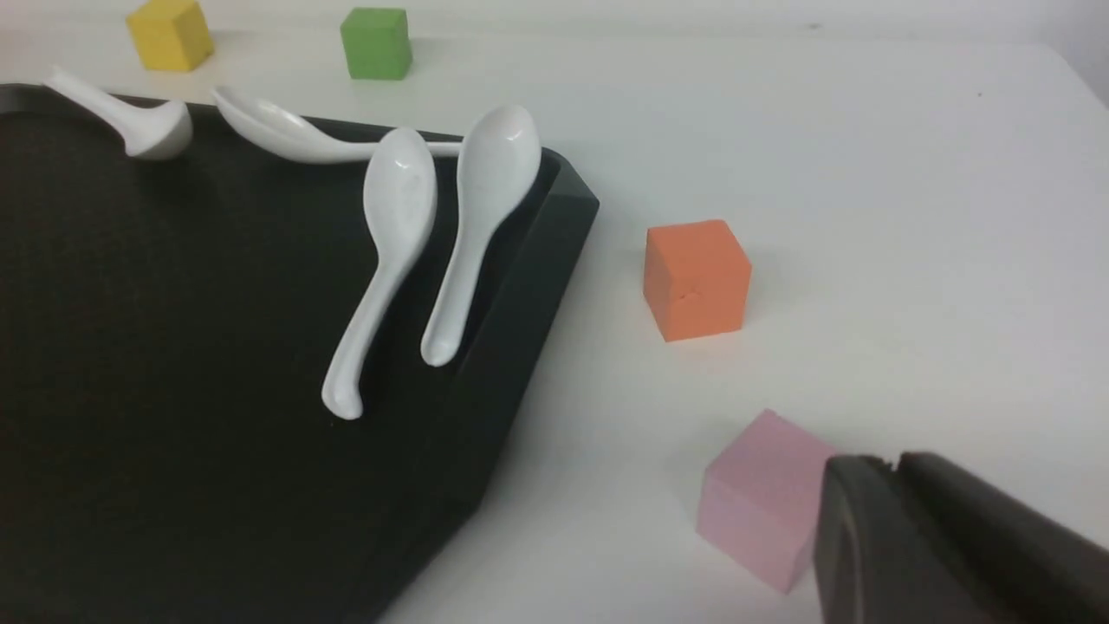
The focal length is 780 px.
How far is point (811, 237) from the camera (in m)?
0.381
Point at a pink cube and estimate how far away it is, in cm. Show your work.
Pixel: (754, 502)
Opposite edges: (733, 557), (808, 432)
Apparent span = √((808 - 733)² + (557 - 432)²) = 146 px
Real span ≈ 4.6 cm
Depth = focal length · real span / apparent span = 780 · 4.6 / 146 = 24.6 cm
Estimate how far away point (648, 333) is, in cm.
33.6
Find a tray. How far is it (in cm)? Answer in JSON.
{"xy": [172, 347], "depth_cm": 33.3}
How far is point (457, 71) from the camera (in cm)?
53.1
